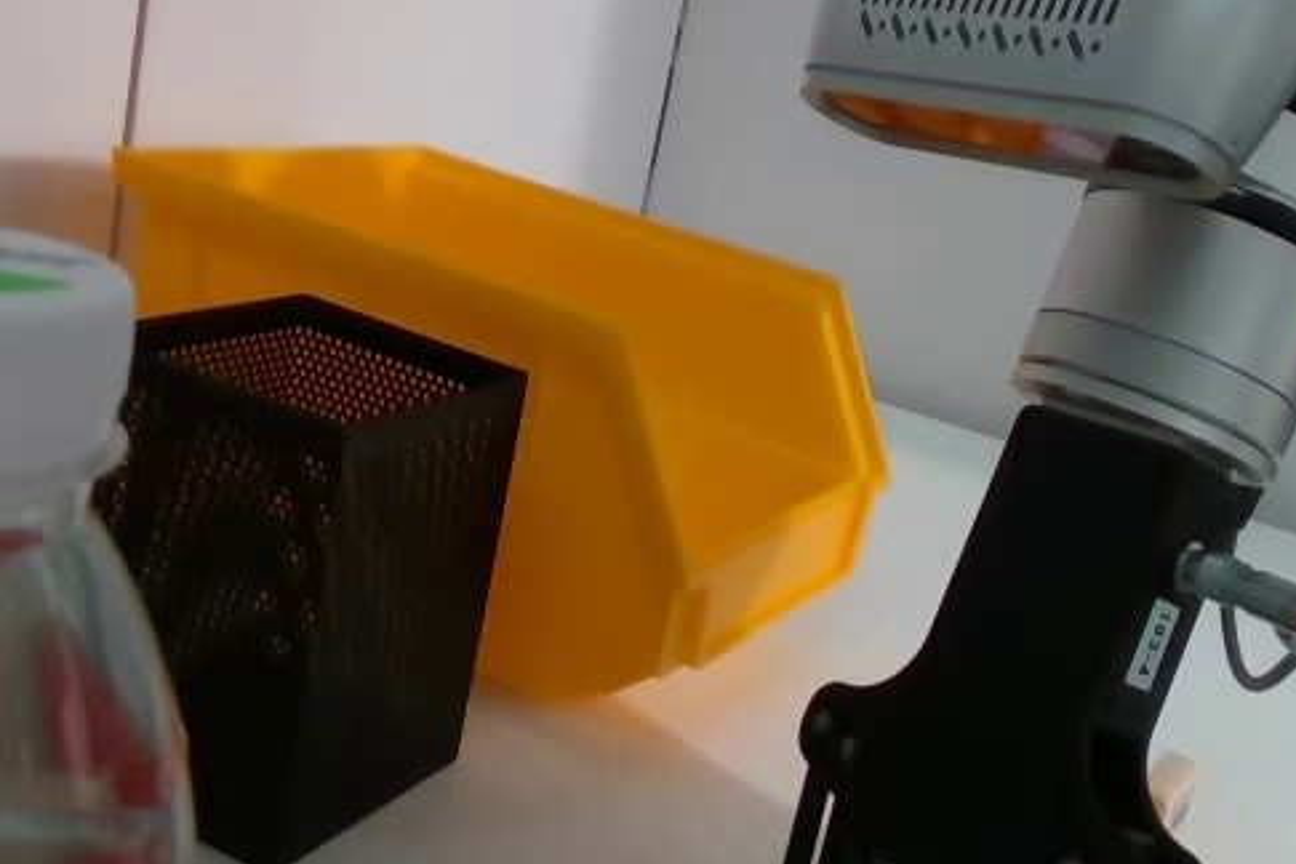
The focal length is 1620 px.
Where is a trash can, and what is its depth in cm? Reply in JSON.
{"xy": [300, 508], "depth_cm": 34.3}
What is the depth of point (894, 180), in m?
0.84
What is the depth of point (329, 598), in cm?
34.9
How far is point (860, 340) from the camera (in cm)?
86.2
